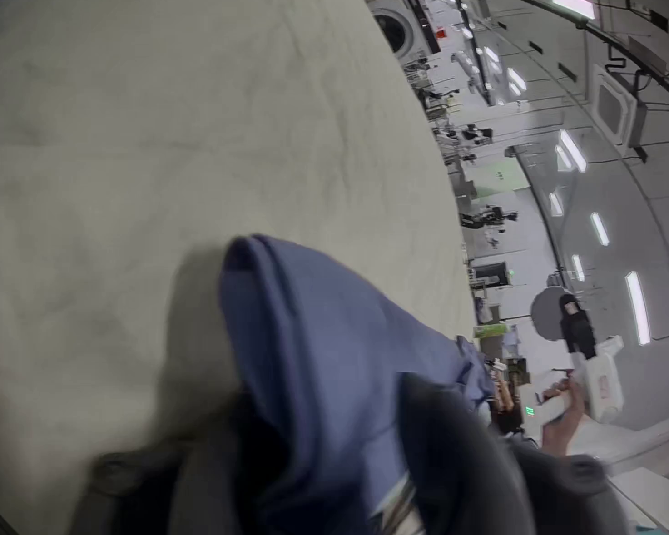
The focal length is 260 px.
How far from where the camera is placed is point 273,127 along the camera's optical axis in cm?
13.4

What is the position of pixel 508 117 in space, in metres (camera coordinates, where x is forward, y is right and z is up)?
(5.150, 4.680, 4.134)

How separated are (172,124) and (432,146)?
1010 mm

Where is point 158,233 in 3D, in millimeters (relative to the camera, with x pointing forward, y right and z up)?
(75, -60, 11)

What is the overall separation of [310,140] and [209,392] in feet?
0.529

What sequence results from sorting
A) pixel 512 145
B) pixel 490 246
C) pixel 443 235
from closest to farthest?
pixel 443 235
pixel 490 246
pixel 512 145

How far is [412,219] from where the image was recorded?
0.373 meters

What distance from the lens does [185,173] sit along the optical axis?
8.4cm

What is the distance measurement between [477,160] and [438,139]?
9.373 ft

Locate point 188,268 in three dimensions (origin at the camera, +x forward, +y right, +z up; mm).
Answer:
(83, -52, -1)

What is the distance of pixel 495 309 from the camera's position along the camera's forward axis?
130.08 inches

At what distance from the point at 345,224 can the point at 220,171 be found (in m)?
0.108

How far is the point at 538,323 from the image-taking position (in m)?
3.080

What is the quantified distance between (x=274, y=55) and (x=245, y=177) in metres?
0.109

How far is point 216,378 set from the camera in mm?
86

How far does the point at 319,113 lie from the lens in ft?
0.596

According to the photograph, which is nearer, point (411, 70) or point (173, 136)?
point (173, 136)

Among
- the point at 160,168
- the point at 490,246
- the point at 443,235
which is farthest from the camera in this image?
the point at 490,246

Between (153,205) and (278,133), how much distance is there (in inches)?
3.52

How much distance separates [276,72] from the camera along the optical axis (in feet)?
0.458

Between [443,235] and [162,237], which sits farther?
[443,235]

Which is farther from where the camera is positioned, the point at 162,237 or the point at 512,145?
the point at 512,145

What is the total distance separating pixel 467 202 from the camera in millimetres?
5023
